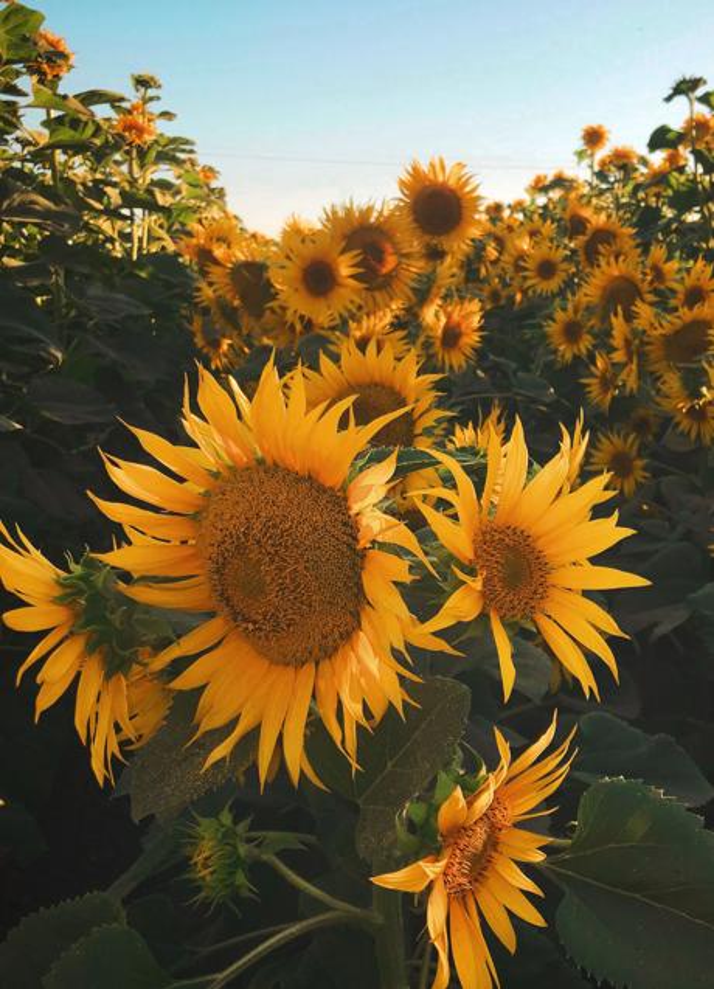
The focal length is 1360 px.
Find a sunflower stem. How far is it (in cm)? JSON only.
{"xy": [320, 893], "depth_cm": 90.3}
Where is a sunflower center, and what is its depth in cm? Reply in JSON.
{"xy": [283, 562], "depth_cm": 79.9}
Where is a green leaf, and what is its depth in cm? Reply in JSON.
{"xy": [395, 761], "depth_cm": 82.2}
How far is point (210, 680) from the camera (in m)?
0.82
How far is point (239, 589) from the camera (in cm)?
81.5
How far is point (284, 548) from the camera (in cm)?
79.5
